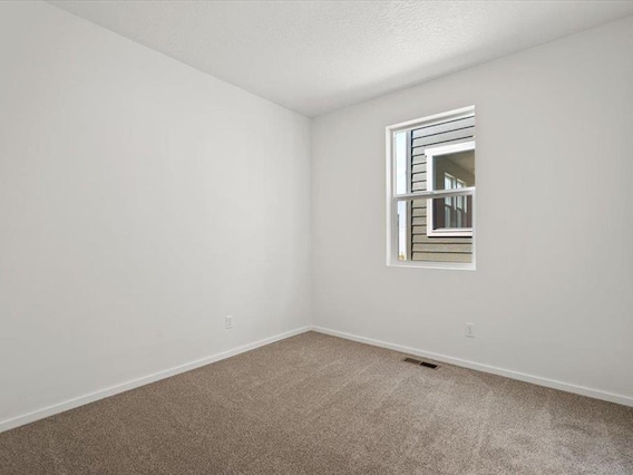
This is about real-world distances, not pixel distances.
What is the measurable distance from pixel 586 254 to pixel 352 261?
2133mm

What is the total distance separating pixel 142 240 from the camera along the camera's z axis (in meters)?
2.74

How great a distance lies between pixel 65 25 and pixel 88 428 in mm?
2655

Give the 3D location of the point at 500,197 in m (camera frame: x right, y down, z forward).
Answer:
(1.57, -0.34, 2.93)

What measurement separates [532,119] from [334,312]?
2.76 metres

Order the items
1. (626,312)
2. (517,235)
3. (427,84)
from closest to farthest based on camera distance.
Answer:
(626,312)
(517,235)
(427,84)

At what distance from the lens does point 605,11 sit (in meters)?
2.35

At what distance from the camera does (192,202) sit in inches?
122

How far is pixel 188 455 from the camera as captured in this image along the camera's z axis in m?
1.83

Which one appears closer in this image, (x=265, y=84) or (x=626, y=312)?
(x=626, y=312)

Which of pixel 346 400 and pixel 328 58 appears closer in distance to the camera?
pixel 346 400

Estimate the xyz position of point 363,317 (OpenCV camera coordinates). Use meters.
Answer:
(0.53, 0.90, 3.86)

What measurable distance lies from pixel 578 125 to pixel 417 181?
1426mm

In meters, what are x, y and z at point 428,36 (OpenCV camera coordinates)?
(0.85, -1.53, 2.61)

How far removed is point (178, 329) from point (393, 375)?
1901mm

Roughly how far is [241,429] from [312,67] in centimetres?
293

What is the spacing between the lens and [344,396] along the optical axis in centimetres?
251

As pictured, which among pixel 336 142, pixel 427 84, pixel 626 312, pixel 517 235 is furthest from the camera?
pixel 336 142

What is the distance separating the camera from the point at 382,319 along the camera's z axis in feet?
12.1

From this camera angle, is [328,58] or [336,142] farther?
[336,142]

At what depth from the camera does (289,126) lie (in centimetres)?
411

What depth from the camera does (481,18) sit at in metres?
2.41

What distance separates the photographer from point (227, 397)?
98.2 inches
